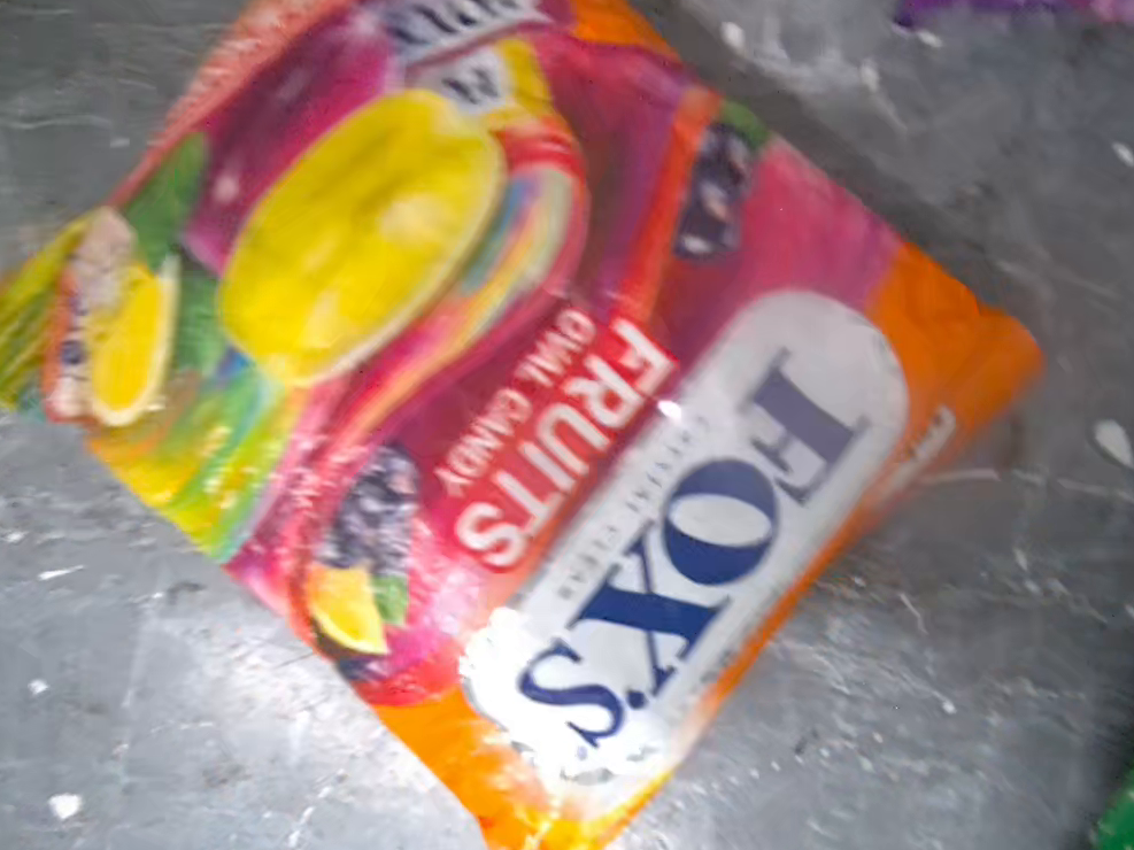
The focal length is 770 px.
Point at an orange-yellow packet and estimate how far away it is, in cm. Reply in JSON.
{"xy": [469, 325], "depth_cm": 12.8}
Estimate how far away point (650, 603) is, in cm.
13.3
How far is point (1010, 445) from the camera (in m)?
0.151
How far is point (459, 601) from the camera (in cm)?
13.3
